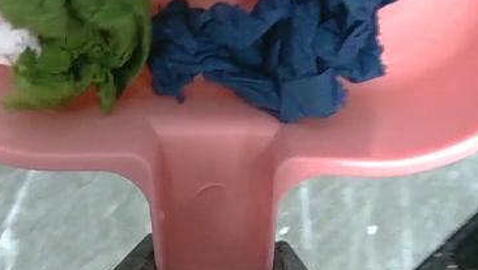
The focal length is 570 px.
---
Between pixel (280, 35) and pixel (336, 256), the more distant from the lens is pixel (336, 256).
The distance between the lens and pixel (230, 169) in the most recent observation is 4.7 inches.
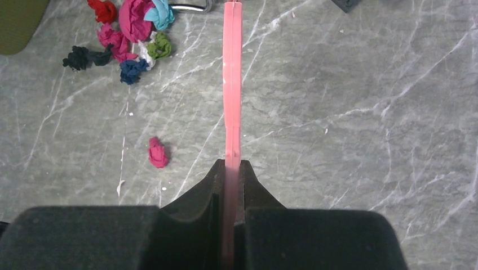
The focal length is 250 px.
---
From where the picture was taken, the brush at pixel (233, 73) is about 5.0 inches away.
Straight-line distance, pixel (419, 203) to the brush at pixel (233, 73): 15.8 inches.
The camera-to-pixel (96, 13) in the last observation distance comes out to 15.4 inches.
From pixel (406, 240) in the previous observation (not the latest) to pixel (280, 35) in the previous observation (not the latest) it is 20.1 inches.
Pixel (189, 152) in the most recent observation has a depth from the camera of 16.4 inches.
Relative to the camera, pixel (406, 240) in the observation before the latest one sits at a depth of 23.0 inches.
